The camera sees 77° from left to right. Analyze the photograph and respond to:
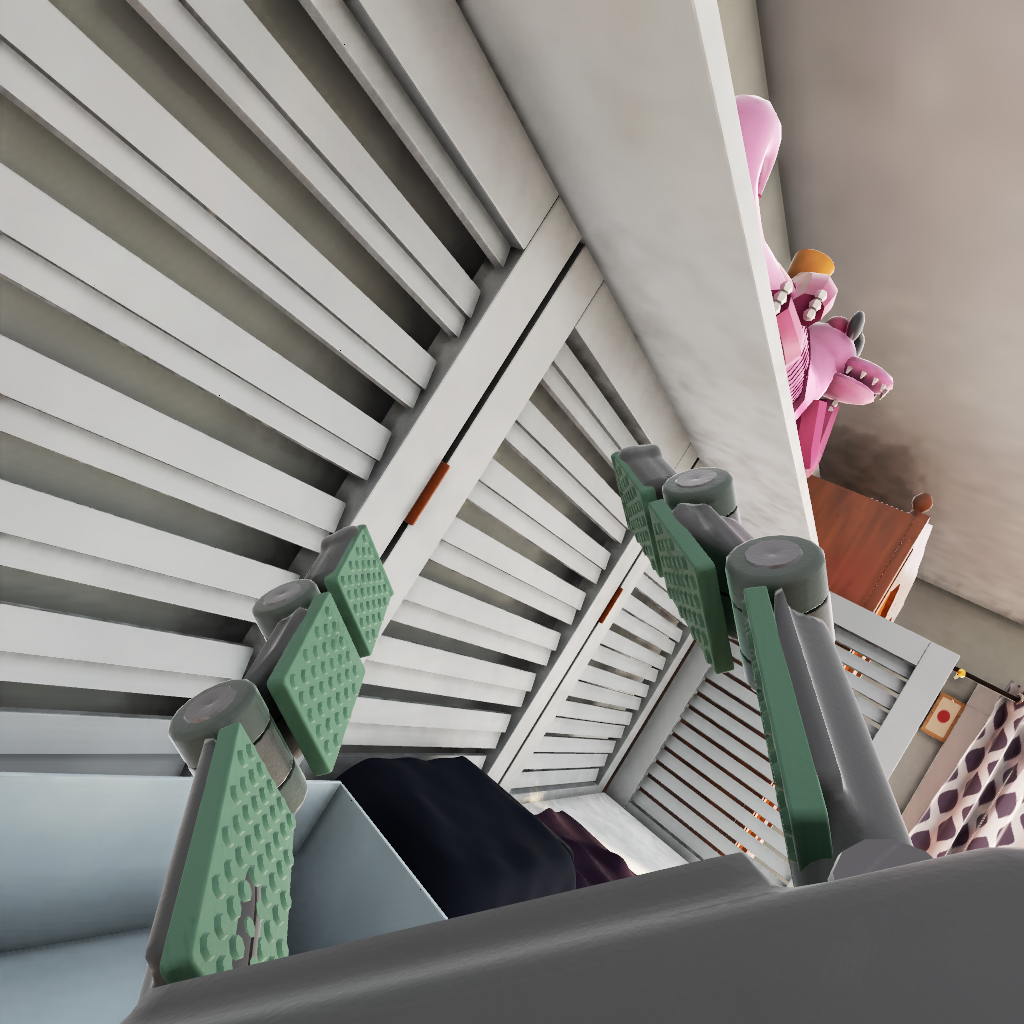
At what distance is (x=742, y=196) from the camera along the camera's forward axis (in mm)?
334

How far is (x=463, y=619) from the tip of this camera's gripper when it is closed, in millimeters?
415

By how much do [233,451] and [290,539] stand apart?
0.232ft

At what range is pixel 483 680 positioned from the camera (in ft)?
2.136

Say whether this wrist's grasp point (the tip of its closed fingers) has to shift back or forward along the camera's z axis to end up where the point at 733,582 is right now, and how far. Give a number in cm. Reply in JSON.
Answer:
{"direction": "back", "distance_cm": 6.3}

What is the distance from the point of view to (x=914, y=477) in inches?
50.49

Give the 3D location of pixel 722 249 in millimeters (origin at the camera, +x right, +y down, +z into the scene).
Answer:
(125, -156, 378)

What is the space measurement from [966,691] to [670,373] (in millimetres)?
1683

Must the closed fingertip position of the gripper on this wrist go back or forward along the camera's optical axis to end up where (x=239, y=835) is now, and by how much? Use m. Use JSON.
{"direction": "back", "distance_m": 0.077}

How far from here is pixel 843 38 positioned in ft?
1.864

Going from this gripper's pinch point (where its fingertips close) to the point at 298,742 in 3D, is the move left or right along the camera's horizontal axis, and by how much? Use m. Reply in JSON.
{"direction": "left", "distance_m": 0.038}

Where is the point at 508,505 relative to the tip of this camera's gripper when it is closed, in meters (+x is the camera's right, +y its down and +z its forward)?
(0.000, -0.017, 0.385)

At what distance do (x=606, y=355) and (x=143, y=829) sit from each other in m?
0.456

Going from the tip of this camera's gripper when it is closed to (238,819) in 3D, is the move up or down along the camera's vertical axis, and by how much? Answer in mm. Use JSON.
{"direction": "down", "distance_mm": 34}

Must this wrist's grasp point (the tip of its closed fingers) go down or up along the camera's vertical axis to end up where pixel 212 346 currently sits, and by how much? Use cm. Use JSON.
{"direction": "up", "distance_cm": 9.1}

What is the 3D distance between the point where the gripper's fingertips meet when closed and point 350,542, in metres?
0.041

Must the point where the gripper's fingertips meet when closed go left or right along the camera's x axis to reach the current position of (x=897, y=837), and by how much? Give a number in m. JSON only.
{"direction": "right", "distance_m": 0.044}

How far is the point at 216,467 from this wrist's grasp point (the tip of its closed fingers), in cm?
23.0

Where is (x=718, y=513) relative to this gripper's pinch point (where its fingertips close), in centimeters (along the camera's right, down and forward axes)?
(4.9, -1.1, -3.0)

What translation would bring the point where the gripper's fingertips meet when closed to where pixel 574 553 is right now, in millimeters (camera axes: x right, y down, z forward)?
(71, 34, 514)
